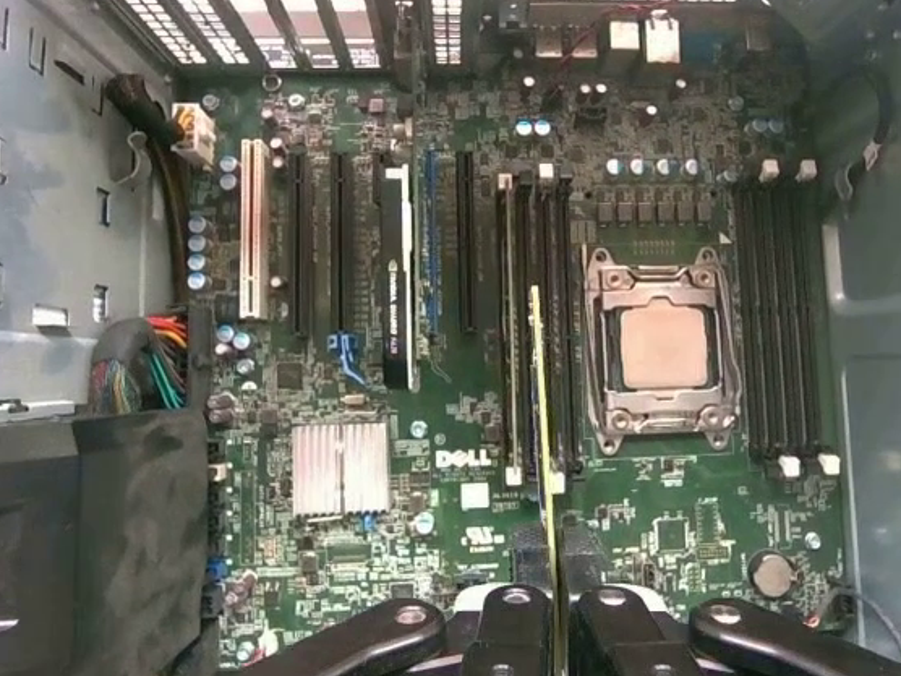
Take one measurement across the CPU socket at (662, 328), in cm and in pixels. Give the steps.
True size ≈ 8.3 cm
Endpoints: (662, 266), (662, 433)
Apparent size = 433 - 266 = 167 px
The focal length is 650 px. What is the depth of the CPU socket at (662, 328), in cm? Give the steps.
Depth = focal length · true size / apparent size = 650 · 8.3 / 167 = 32.3 cm
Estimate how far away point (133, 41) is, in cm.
27.6
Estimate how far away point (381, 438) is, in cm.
30.1
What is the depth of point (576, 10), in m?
0.306
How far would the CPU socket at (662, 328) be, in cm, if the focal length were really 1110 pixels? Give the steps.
Depth = focal length · true size / apparent size = 1110 · 8.3 / 167 = 55.2 cm
